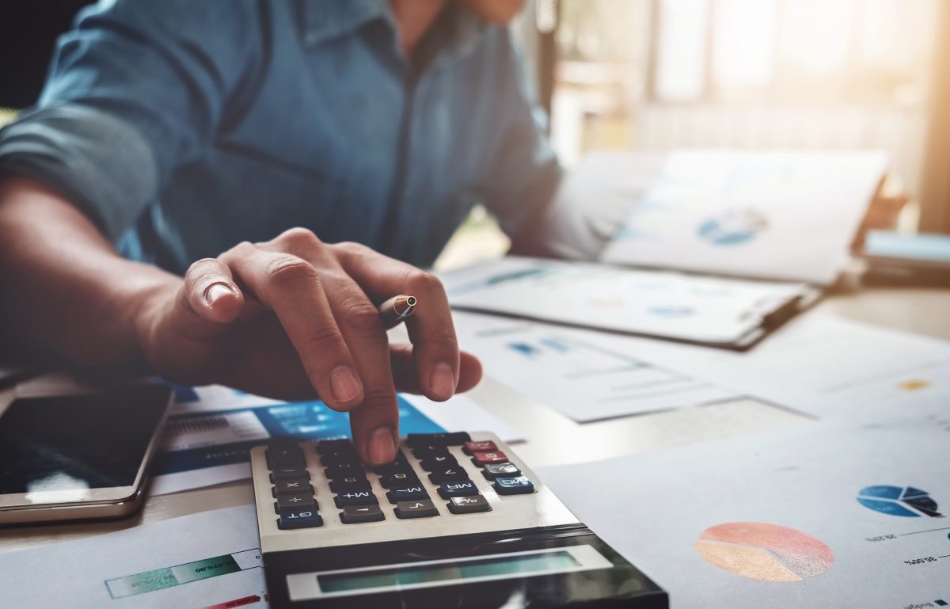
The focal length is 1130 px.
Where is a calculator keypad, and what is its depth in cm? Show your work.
Position in the image: (390, 481)
Edges: (271, 486), (526, 477)
Apparent size = sqrt((526 - 271)^2 + (486 - 477)^2) = 255 px
Real size: about 10.9 cm
Distance = focal length * real size / apparent size = 1130 * 10.9 / 255 = 48.3 cm
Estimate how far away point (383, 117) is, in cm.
112.8
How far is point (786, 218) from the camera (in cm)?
106.8
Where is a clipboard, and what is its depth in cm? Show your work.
Position in the image: (632, 299)
Edges: (443, 282), (814, 302)
Apparent size = sqrt((814 - 443)^2 + (302 - 282)^2) = 372 px
Real size: about 30.7 cm
Distance = focal length * real size / apparent size = 1130 * 30.7 / 372 = 93.3 cm
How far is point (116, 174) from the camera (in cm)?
78.6
